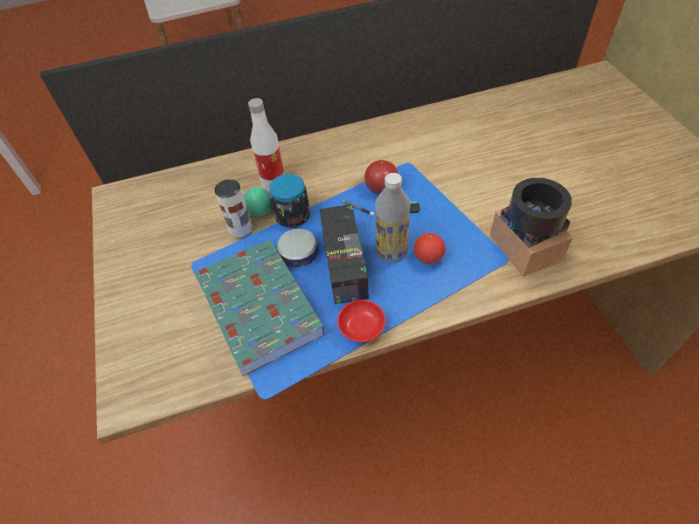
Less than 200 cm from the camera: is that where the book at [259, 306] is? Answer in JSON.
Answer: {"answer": true}
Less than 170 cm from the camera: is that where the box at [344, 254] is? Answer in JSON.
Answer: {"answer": true}
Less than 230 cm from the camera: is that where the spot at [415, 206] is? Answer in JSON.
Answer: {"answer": true}
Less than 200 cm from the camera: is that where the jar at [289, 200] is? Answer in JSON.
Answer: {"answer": true}
